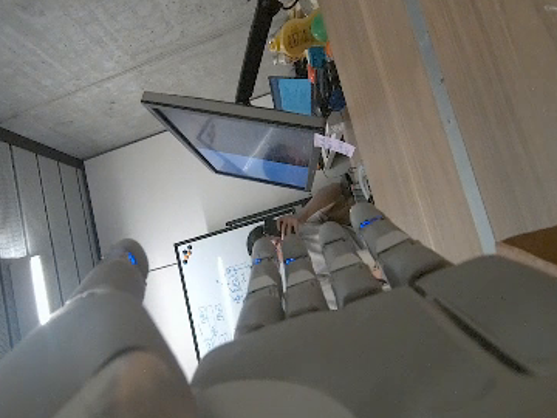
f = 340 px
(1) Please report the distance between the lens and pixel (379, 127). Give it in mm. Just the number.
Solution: 417
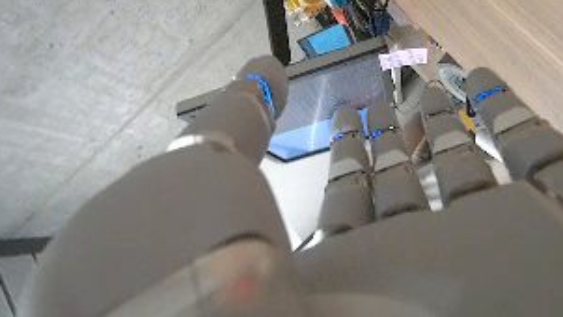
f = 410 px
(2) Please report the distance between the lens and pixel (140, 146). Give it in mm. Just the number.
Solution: 2023
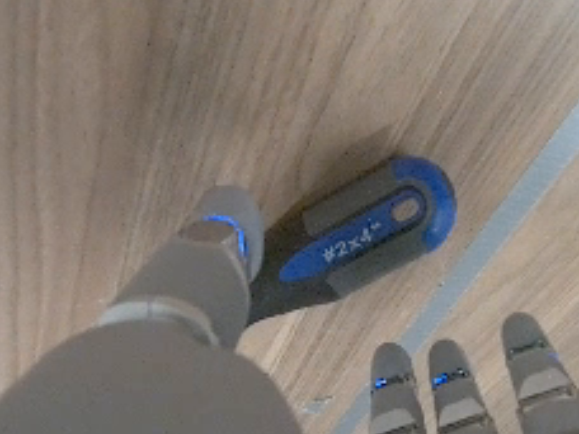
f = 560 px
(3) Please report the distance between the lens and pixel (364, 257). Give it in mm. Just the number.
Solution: 199
